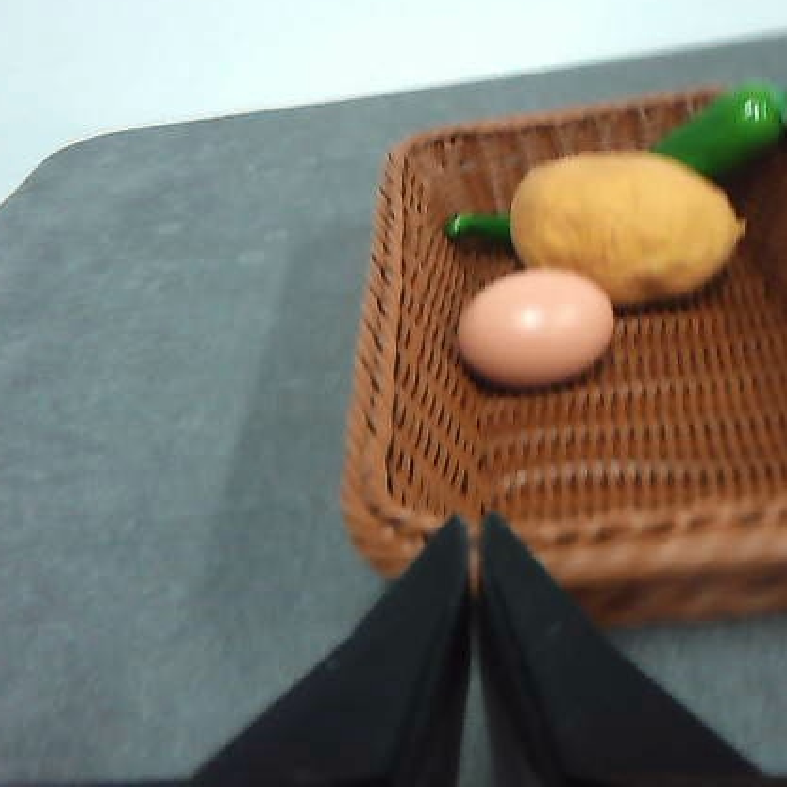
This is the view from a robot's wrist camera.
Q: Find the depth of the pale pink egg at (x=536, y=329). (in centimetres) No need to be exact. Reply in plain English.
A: Relative to the camera, the pale pink egg at (x=536, y=329) sits at a depth of 31 centimetres.
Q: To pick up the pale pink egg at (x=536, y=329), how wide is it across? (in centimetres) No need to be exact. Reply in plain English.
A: To grasp the pale pink egg at (x=536, y=329), the gripper must open about 6 centimetres.
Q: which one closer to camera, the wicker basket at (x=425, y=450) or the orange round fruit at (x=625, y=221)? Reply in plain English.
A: Of the two, the wicker basket at (x=425, y=450) and the orange round fruit at (x=625, y=221), the one nearest the camera is the wicker basket.
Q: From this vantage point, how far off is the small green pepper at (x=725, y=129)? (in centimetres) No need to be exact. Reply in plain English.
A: From the lens, the small green pepper at (x=725, y=129) is about 38 centimetres away.
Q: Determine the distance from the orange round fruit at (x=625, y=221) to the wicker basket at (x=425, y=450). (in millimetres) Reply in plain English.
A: Measured point to point, the orange round fruit at (x=625, y=221) and the wicker basket at (x=425, y=450) are 127 millimetres apart.
